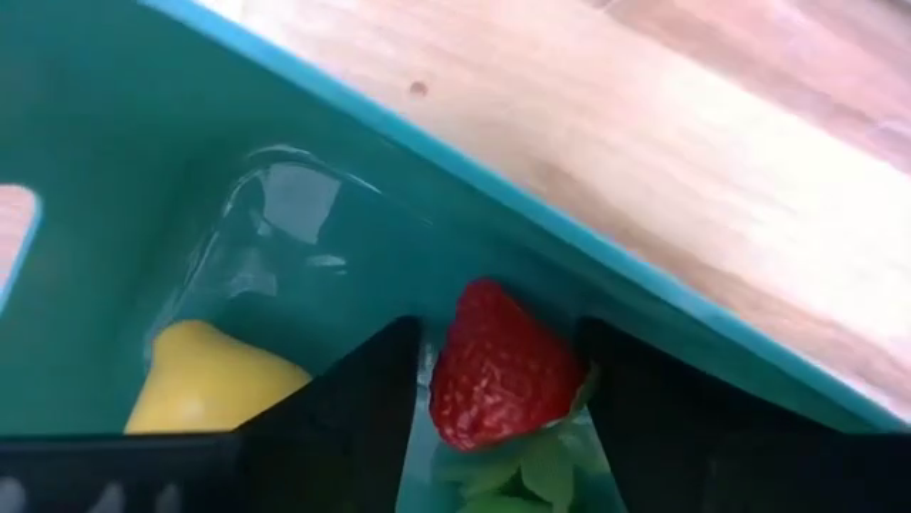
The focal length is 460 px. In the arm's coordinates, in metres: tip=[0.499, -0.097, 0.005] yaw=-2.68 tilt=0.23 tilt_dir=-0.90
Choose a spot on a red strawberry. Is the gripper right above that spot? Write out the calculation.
Red strawberry: pixel (507, 371)
Where the gripper would land: (501, 341)
Error right in the picture ≈ 0.000 m
Error up in the picture ≈ 0.001 m
Picture right, in the arm's axes = (cos(yaw), sin(yaw)) = (cos(-2.68), sin(-2.68)) = (-0.895, -0.445)
Picture up, in the arm's axes = (-sin(yaw), cos(yaw)) = (0.445, -0.895)
Move = error right × picture right + error up × picture up = 0.000 × (-0.895, -0.445) + 0.001 × (0.445, -0.895) = (0.000, -0.001) m
New position = tip + move = (0.499, -0.097) + (0.000, -0.001) = (0.499, -0.098) m
Length of the move = √(0.000² + (-0.001)²) = 0.001 m
Lined up (within 0.02 m)? 0.001 < 0.02, so yes
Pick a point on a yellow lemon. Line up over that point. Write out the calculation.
Yellow lemon: pixel (217, 379)
Where the gripper would land: (501, 341)
Error right in the picture ≈ -0.053 m
Error up in the picture ≈ 0.001 m
Picture right, in the arm's axes = (cos(yaw), sin(yaw)) = (cos(-2.68), sin(-2.68)) = (-0.895, -0.445)
Picture up, in the arm's axes = (-sin(yaw), cos(yaw)) = (0.445, -0.895)
Move = error right × picture right + error up × picture up = -0.053 × (-0.895, -0.445) + 0.001 × (0.445, -0.895) = (0.048, 0.023) m
New position = tip + move = (0.499, -0.097) + (0.048, 0.023) = (0.547, -0.074) m
Length of the move = √(0.048² + 0.023²) = 0.053 m
Lined up to begin with (within 0.02 m)? 0.053 ≥ 0.02, so no
